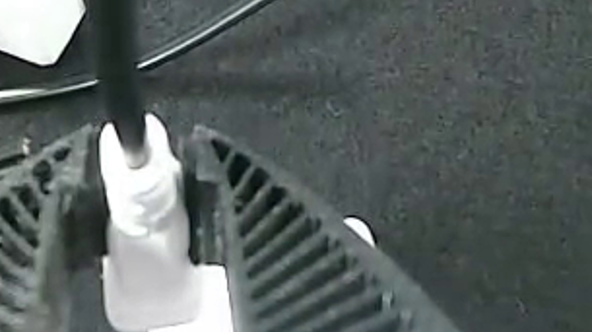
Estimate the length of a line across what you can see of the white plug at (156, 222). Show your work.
Real span ≈ 1.1 cm
Edges: (107, 230), (186, 218)
Apparent span = √((186 - 107)² + (230 - 218)²) = 80 px
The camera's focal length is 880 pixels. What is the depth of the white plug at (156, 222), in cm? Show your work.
Depth = focal length · real span / apparent span = 880 · 1.1 / 80 = 12.1 cm
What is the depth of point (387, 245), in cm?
19.4
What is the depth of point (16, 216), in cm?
11.0
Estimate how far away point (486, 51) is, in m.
0.215
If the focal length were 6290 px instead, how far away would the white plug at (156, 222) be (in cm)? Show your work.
Depth = focal length · real span / apparent span = 6290 · 1.1 / 80 = 86.5 cm
